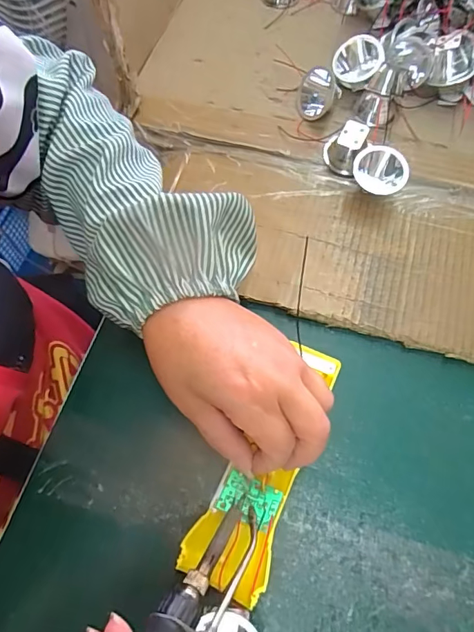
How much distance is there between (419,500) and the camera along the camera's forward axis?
289 millimetres

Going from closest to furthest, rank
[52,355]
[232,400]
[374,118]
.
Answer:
[232,400], [52,355], [374,118]

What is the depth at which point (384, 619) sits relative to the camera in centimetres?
26.1

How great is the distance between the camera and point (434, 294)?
13.49 inches

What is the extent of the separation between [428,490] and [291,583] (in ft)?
0.354

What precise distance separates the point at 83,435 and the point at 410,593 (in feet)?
0.764

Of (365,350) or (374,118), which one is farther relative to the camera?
(374,118)

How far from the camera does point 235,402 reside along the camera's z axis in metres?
0.224

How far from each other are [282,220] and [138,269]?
0.552 ft

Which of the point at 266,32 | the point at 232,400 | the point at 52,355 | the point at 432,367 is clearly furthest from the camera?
the point at 266,32

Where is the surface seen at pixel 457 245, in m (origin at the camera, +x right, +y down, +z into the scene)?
(0.181, -0.058, 0.362)

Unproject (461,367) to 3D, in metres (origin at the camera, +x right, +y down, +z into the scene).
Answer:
(0.166, 0.038, 0.326)

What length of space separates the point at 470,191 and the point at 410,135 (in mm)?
75

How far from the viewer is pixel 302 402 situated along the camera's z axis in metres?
0.234

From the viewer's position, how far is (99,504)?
0.290m

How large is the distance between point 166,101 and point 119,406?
294 mm

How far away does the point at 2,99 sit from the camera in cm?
24.2

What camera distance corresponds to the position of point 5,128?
0.252 meters

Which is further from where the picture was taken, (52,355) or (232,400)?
(52,355)

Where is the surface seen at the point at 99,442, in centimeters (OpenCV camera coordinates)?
(-9.6, 8.8, 30.7)

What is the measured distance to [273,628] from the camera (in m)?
0.260

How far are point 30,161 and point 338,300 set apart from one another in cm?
23.4

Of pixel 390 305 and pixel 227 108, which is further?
pixel 227 108
